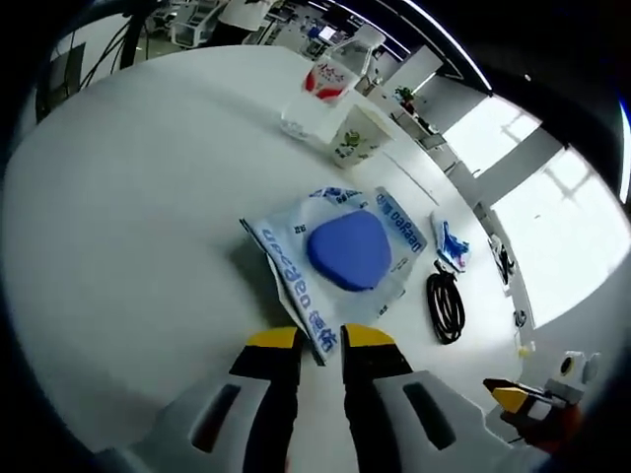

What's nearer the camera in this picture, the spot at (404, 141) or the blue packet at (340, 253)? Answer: The blue packet at (340, 253) is nearer.
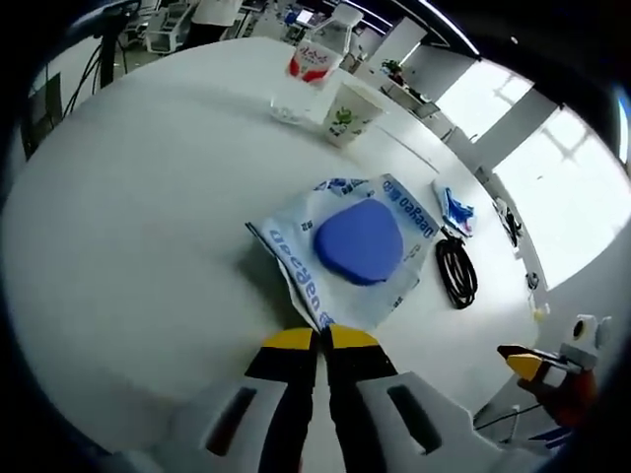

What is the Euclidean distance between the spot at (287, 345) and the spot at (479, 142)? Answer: About 356.1 cm, straight-line.
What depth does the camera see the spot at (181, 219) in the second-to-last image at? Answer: Roughly 11.9 cm.
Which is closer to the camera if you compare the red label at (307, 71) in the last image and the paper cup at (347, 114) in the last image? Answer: Looks like the red label.
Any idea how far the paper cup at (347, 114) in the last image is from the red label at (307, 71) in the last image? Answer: 7.2 cm or so.
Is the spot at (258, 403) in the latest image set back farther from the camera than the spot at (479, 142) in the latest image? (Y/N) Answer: N
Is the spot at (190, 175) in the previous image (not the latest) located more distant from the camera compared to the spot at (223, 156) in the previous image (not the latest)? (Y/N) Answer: N
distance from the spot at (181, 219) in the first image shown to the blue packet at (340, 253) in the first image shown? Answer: About 12.7 cm, straight-line.
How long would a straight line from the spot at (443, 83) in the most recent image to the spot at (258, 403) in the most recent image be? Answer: My estimate is 530.2 cm.
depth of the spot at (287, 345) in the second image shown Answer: Roughly 8.5 cm from the viewpoint.
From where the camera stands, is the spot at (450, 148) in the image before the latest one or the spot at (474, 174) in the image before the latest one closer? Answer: That's the spot at (474, 174) in the image before the latest one.
